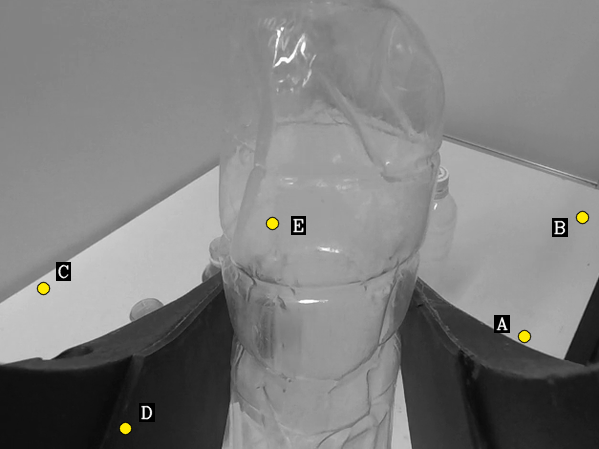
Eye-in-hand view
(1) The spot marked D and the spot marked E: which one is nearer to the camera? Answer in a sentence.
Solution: Looking at the spot marked D and the spot marked E, what sits nearer the lens is the spot marked D.
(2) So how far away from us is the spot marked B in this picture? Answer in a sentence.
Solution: The z-distance from the camera to the spot marked B is 65.2 cm.
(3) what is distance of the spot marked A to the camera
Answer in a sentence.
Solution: Along the camera's viewing axis, the spot marked A is 50.9 cm out.
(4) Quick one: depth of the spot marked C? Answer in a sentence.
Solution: The range from the camera to the spot marked C is 67.7 cm.
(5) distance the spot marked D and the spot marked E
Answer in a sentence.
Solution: A string stretched from the spot marked D to the spot marked E would measure 4.4 cm.
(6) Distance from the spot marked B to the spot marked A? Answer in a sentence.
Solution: The distance from the spot marked A to the spot marked B is 28.1 cm.
